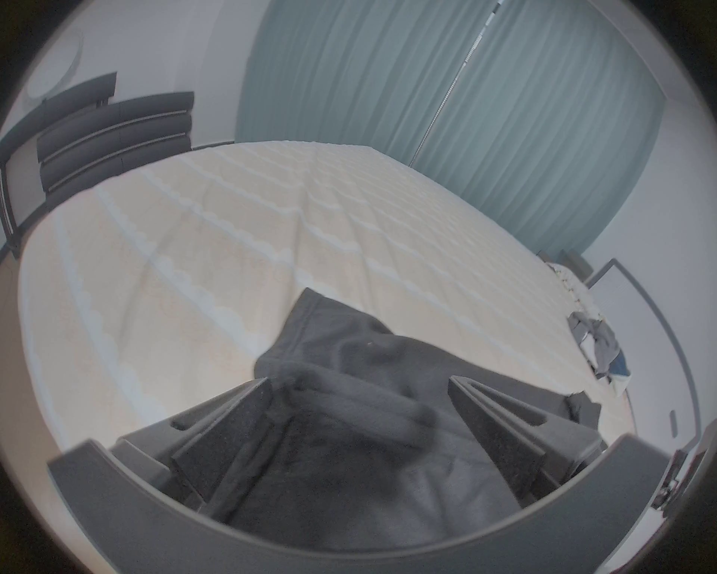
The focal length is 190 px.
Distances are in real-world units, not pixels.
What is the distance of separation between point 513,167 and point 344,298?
1.591 meters

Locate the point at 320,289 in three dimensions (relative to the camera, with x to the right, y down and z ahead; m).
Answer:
(-0.032, 0.002, 0.171)

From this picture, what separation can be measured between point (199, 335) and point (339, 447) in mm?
109

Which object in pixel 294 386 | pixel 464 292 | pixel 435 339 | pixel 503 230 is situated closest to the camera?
pixel 294 386

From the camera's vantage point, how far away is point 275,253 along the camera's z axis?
0.586 feet

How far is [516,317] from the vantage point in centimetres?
28.7

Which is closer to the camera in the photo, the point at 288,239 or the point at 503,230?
the point at 288,239

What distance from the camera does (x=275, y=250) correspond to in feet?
0.592

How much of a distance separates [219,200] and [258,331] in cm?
19.6

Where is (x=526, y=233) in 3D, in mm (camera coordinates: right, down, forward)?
(1350, -426, 1205)

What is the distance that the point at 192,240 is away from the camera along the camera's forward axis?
150 mm

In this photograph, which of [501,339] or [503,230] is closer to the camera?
[501,339]

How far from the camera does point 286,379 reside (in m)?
0.100

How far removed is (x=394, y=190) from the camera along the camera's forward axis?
1.567 ft

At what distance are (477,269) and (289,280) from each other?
1.138 ft

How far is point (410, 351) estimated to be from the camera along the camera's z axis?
0.457 ft

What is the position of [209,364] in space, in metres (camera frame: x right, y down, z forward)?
(-0.089, 0.047, 0.095)

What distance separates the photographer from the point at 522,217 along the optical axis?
3.770 ft

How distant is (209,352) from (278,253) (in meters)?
0.109

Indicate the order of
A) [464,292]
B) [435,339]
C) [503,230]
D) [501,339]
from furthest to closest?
[503,230] > [464,292] > [501,339] > [435,339]

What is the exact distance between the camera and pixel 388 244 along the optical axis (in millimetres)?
265

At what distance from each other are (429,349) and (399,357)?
0.101 ft

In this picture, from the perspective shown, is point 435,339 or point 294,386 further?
point 435,339
